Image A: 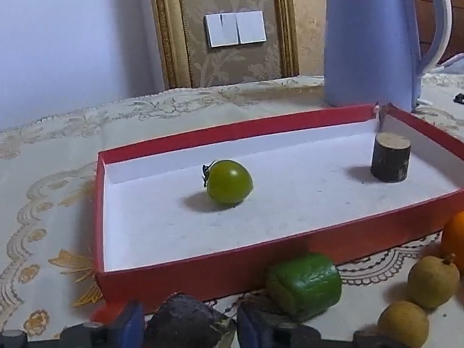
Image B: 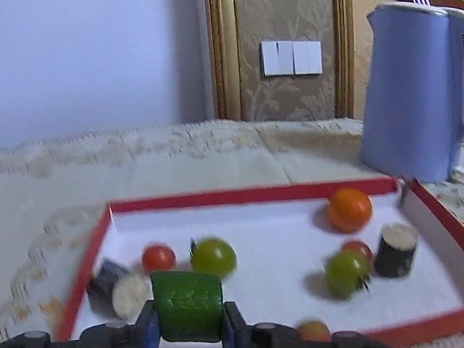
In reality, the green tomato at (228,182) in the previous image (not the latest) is 3.7 centimeters wide.
